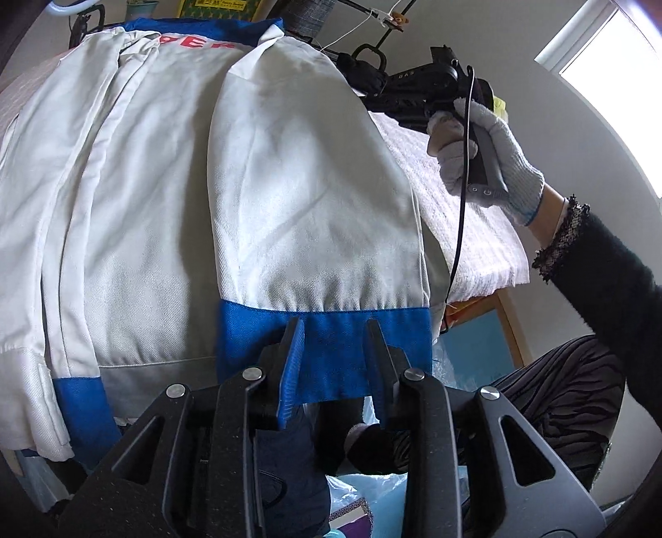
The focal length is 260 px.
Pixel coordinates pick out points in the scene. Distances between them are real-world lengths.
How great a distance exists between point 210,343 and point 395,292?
0.111 m

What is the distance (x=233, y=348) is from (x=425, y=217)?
22.6cm

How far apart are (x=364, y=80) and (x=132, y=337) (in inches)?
21.17

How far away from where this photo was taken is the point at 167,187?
0.136 meters

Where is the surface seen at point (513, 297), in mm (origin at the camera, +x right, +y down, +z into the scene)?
(768, 148, 871)

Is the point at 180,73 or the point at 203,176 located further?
the point at 180,73

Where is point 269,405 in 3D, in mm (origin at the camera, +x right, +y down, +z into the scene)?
(-19, 43, 67)

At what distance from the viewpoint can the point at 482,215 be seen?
370 mm

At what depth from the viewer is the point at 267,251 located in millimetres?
139

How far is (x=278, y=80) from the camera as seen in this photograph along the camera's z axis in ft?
0.837

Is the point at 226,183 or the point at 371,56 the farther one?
the point at 371,56

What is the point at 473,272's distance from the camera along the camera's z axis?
0.833 feet

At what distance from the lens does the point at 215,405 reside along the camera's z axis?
0.066 metres

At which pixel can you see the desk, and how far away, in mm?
(476, 223), 336 mm

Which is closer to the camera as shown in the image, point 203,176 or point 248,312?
point 248,312

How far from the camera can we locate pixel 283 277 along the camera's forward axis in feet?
0.445

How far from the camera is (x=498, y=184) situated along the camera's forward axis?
0.178 meters

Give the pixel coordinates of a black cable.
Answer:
[463, 202]

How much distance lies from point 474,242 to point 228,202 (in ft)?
0.964
